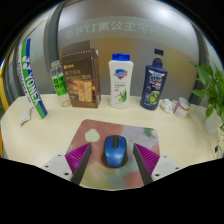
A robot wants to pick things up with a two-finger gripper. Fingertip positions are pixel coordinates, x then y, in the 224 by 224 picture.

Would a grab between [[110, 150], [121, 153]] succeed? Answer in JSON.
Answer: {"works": false, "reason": "too_narrow"}

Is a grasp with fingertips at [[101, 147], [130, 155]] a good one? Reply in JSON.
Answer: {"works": true}

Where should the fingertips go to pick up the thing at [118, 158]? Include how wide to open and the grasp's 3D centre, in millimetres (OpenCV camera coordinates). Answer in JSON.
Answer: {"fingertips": [[100, 150], [131, 152]], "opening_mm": 78, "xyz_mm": [9, 101, 203]}

